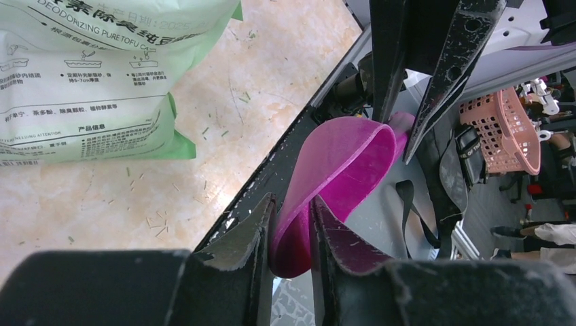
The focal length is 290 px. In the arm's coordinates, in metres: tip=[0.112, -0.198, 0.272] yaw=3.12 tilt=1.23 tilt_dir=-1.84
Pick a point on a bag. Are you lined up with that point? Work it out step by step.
Bag: at (96, 56)
Spot straight below the gripper: (166, 228)
Error right in the image ≈ -0.100 m
Error up in the image ≈ 0.120 m
Image right, in the arm's axes = (cos(yaw), sin(yaw)) = (cos(3.12), sin(3.12)) = (-1.000, 0.022)
Image up, in the arm's axes = (-sin(yaw), cos(yaw)) = (-0.022, -1.000)
Move = error right × image right + error up × image up = -0.100 × (-1.000, 0.022) + 0.120 × (-0.022, -1.000) = (0.097, -0.122) m
New position = tip + move = (0.112, -0.198) + (0.097, -0.122) = (0.209, -0.320) m
Length of the move = √(0.097² + (-0.122)²) = 0.156 m
Lined up (within 0.02 m)? 0.156 ≥ 0.02, so no
